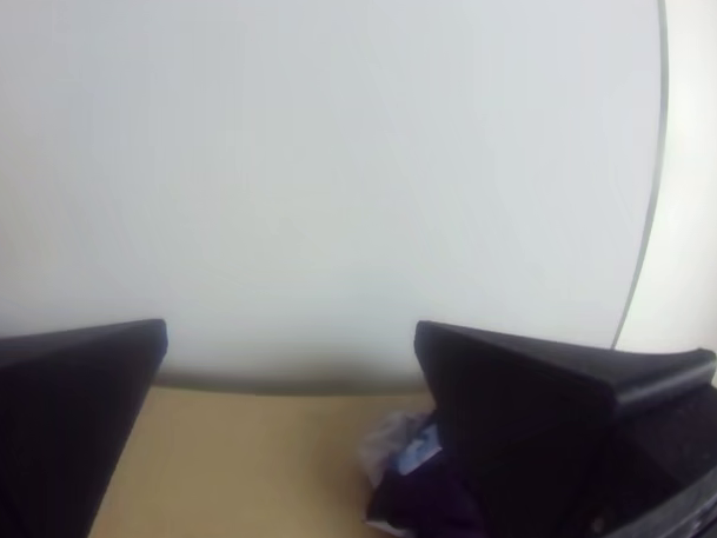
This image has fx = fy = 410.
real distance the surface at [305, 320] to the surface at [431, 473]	367 mm
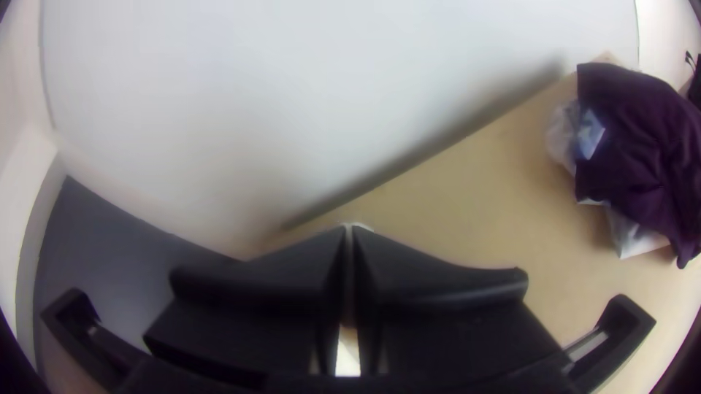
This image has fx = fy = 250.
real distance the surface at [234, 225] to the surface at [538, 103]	1262 mm
